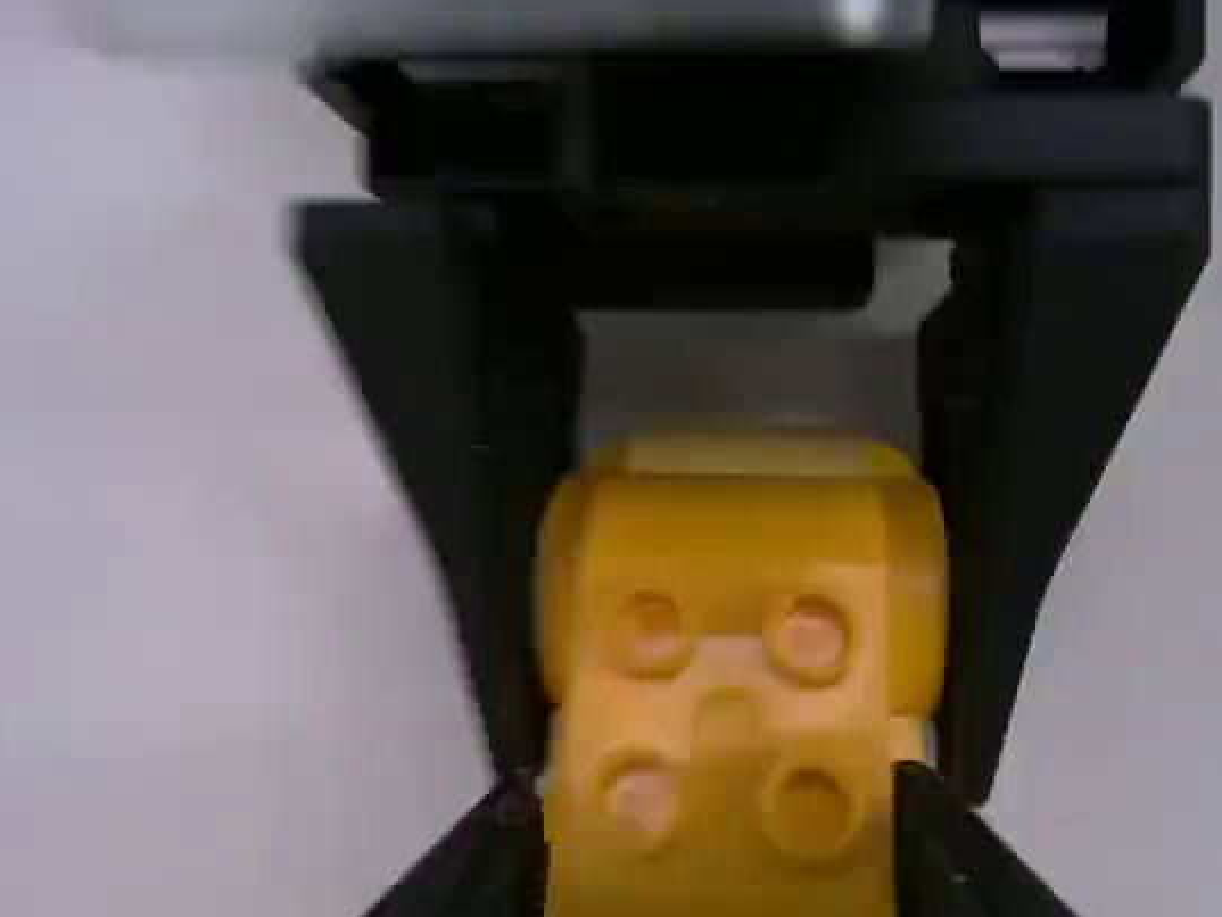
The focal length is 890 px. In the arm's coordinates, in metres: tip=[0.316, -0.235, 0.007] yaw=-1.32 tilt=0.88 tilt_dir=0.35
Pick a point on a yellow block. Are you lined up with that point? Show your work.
Yellow block: pixel (742, 592)
Going straight down, the gripper lands at: (713, 815)
Offset right in the image ≈ 0.004 m
Offset up in the image ≈ 0.021 m
Image right, in the arm's axes = (cos(yaw), sin(yaw)) = (cos(-1.32), sin(-1.32)) = (0.248, -0.969)
Image up, in the arm's axes = (-sin(yaw), cos(yaw)) = (0.969, 0.248)
Move = offset right × image right + offset up × image up = 0.004 × (0.248, -0.969) + 0.021 × (0.969, 0.248) = (0.021, 0.001) m
Target = tip + move = (0.316, -0.235) + (0.021, 0.001) = (0.337, -0.234) m
Length of the move = √(0.021² + 0.001²) = 0.021 m
Lined up (within 0.02 m)? 0.021 ≥ 0.02, so no
